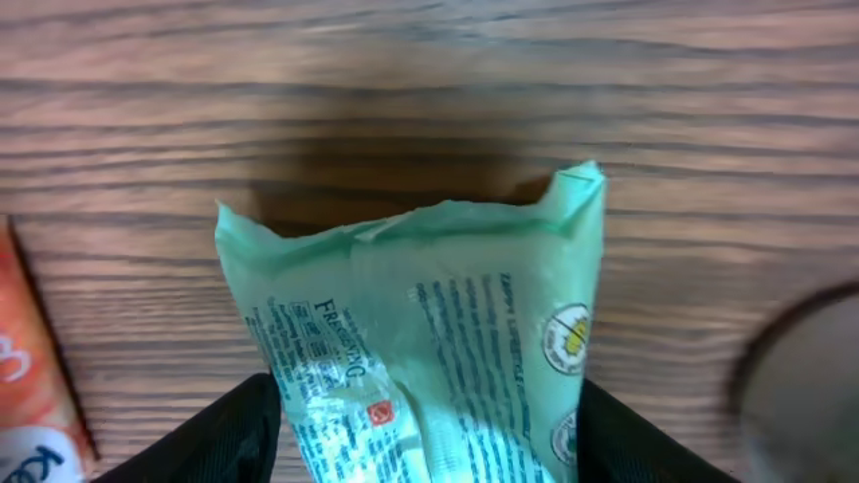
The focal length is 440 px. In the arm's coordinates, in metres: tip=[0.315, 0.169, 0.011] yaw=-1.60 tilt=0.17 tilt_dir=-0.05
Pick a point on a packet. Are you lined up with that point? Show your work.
Packet: at (46, 450)
Where the gripper would land: (425, 356)
Gap right in the picture ≈ -0.096 m
Gap up in the picture ≈ -0.022 m
Picture right, in the arm's axes = (cos(yaw), sin(yaw)) = (cos(-1.60), sin(-1.60)) = (-0.029, -1.000)
Picture up, in the arm's axes = (-sin(yaw), cos(yaw)) = (1.000, -0.029)
Move = gap right × picture right + gap up × picture up = -0.096 × (-0.029, -1.000) + (-0.022) × (1.000, -0.029) = (-0.019, 0.097) m
Target = tip + move = (0.315, 0.169) + (-0.019, 0.097) = (0.296, 0.266) m
Length of the move = √((-0.019)² + 0.097²) = 0.099 m
Lined up (within 0.02 m)? 0.099 ≥ 0.02, so no
